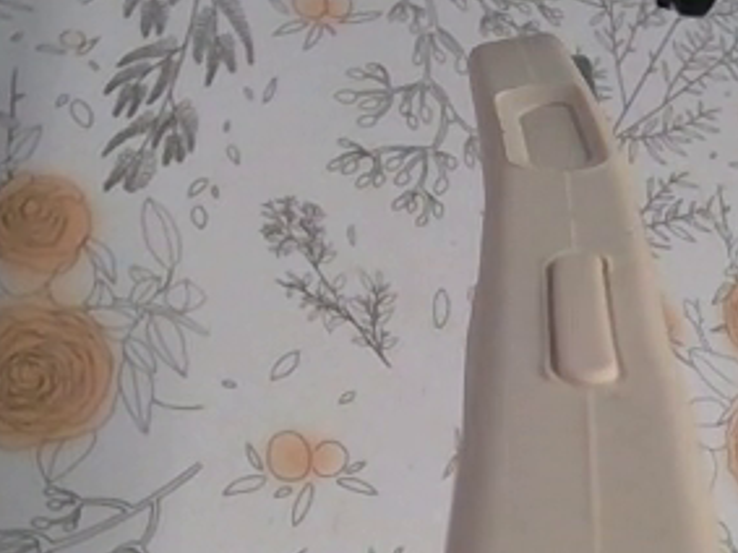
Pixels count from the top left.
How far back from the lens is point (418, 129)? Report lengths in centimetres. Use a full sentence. Looking through the camera, point (418, 129) is about 33.3 cm away.
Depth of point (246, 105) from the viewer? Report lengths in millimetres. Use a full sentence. Measured from the camera, point (246, 105) is 328 mm away.
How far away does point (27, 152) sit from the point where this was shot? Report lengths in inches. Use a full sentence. Relative to the camera, point (27, 152) sits at a depth of 12.3 in.
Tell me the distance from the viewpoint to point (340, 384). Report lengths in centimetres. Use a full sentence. In this image, the depth of point (340, 384) is roughly 29.6 cm.
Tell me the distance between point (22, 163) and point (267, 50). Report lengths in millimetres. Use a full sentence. Point (267, 50) lies at a distance from point (22, 163) of about 75 mm.
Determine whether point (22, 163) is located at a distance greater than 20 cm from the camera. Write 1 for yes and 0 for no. 1
